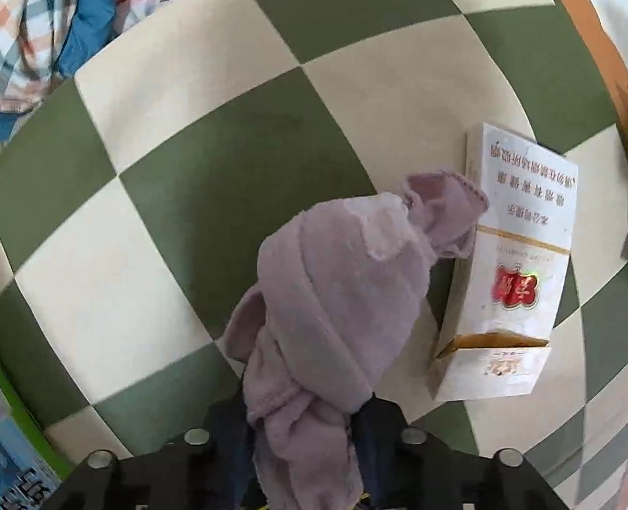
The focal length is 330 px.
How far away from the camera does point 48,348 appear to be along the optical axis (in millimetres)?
107

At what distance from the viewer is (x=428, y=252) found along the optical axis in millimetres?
84

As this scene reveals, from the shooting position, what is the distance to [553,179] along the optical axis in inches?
3.91

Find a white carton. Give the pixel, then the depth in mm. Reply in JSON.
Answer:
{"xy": [513, 267], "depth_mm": 101}

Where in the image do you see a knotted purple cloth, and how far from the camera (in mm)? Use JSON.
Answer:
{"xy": [326, 309], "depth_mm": 78}

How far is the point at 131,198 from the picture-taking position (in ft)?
0.330

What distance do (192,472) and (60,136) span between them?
127 mm

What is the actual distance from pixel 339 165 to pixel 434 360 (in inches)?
3.05

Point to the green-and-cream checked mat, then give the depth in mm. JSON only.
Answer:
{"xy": [192, 192], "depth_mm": 102}

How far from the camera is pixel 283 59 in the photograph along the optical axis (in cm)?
9.7

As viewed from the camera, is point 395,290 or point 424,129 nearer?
point 395,290

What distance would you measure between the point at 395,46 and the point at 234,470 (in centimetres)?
13.8

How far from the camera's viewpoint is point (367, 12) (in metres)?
0.095

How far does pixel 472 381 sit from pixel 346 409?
5.4 centimetres

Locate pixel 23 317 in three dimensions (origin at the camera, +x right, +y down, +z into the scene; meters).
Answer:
(-0.133, 0.024, 0.104)

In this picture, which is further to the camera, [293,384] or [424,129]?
[424,129]

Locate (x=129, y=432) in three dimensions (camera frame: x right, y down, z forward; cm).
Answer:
(-8.2, 7.7, 11.3)

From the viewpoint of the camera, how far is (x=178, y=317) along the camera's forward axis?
0.353 feet

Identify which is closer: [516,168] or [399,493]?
[399,493]

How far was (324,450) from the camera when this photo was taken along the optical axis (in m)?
0.079
